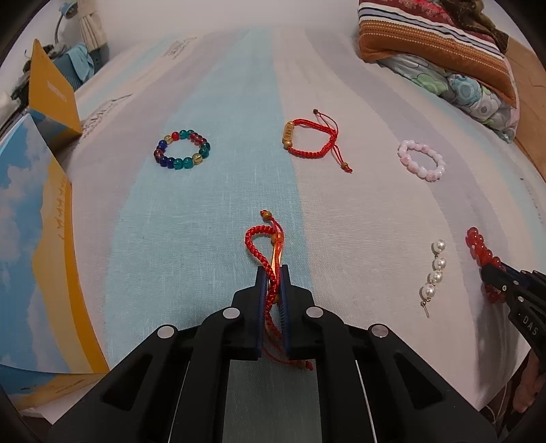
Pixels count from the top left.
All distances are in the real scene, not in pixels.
direct distance the spot at pixel (204, 150)–the spot at pixel (182, 78):
33 centimeters
closer one (the spot at pixel (147, 317), the spot at pixel (204, 150)):
the spot at pixel (147, 317)
the spot at pixel (208, 82) depth from viewpoint:
32 centimeters
